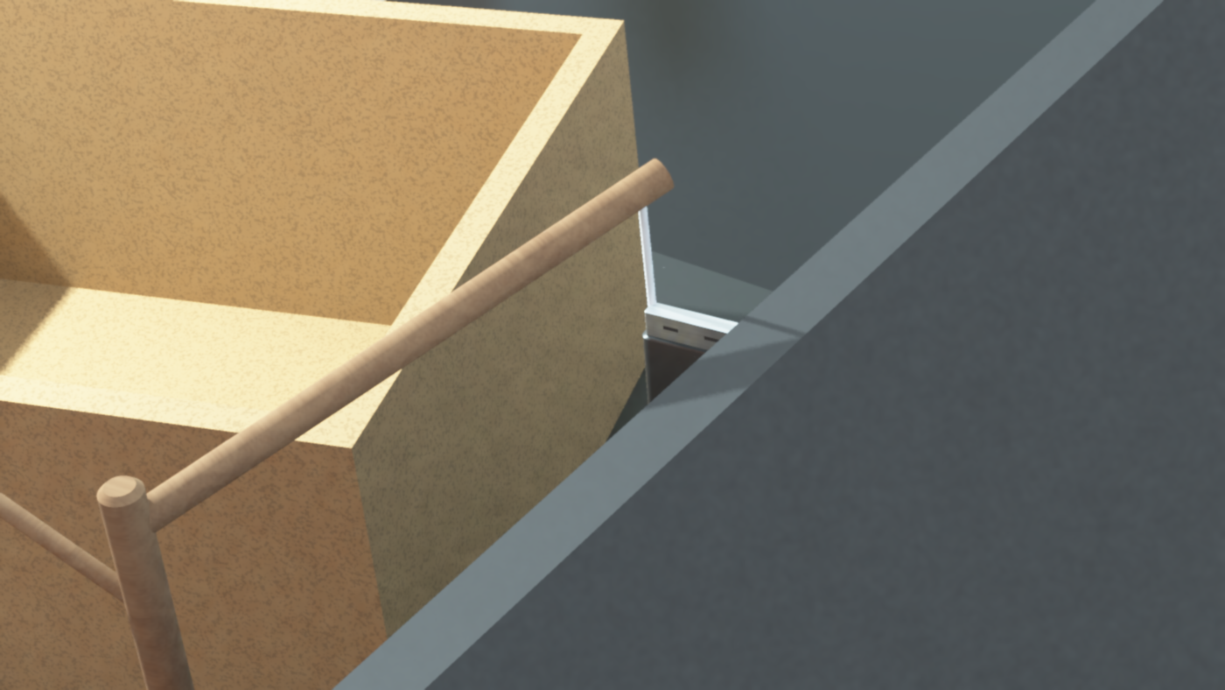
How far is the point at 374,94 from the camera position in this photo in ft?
3.925

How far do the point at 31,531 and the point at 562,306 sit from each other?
390mm

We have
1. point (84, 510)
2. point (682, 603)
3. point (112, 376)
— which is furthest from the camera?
point (112, 376)

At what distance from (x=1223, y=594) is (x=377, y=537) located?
393 millimetres

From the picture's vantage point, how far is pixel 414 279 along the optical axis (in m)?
1.253

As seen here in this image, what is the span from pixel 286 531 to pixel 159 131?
349 millimetres

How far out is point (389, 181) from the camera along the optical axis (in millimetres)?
1223

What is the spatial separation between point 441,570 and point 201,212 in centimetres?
32.0

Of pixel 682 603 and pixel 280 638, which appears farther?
pixel 280 638

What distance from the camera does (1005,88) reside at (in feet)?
2.870

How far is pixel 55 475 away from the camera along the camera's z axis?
978 millimetres

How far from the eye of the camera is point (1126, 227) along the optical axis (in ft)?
3.092

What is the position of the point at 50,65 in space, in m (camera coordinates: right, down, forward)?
(-0.259, -0.129, 1.247)

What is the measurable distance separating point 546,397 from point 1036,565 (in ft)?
0.774

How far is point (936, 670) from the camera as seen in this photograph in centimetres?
92.0

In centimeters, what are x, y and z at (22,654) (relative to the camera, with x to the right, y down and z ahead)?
(-22.8, 12.0, 104.4)

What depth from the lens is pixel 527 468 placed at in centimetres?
109.6

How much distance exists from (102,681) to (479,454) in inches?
6.66

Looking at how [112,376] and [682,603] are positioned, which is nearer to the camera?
[682,603]

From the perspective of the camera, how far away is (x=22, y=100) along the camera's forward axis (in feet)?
4.149

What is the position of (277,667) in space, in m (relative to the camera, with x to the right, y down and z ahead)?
(-0.124, 0.119, 1.001)

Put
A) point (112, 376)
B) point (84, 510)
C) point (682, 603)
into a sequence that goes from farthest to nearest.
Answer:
point (112, 376)
point (84, 510)
point (682, 603)
